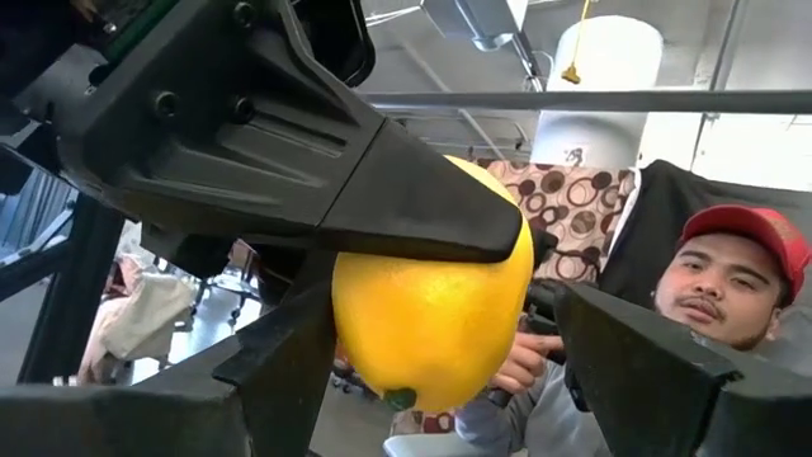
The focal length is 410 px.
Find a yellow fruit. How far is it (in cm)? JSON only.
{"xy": [426, 312], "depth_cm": 8.1}
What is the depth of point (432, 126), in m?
3.720
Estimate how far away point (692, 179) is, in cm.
118.0
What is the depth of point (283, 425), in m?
0.072
